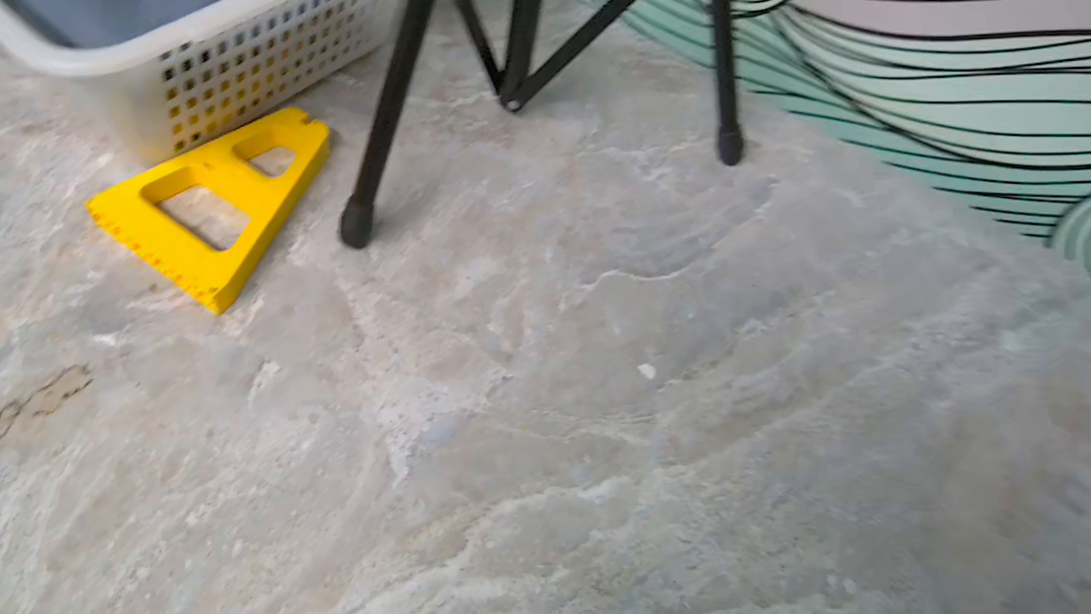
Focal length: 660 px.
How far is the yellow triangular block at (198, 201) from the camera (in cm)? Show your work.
True size ≈ 10.8 cm
Edge pixels: (151, 264), (260, 119)
Size in pixels = √((260 − 151)² + (264 − 119)²) = 181 px
Depth = focal length × true size / size in pixels = 660 × 10.8 / 181 = 39.4 cm
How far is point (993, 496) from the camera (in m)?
0.331
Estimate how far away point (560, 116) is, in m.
0.437
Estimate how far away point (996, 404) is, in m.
0.364
